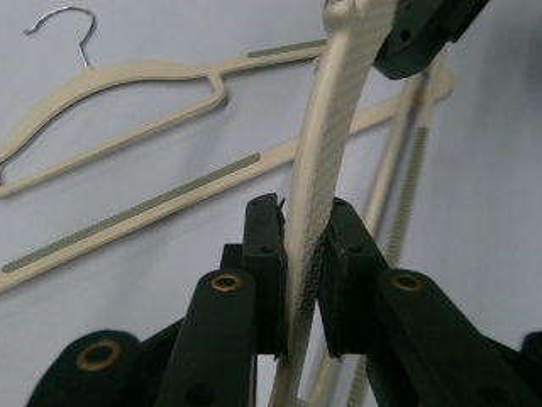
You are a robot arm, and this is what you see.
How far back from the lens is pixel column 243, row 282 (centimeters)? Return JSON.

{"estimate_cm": 7.3}

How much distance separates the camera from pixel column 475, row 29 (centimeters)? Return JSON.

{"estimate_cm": 25.0}

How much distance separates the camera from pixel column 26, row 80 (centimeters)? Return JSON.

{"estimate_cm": 25.1}

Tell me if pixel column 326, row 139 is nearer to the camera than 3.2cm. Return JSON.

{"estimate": false}

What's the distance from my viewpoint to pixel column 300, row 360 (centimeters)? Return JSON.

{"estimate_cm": 8.9}

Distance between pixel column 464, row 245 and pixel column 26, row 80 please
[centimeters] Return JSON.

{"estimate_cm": 29.8}

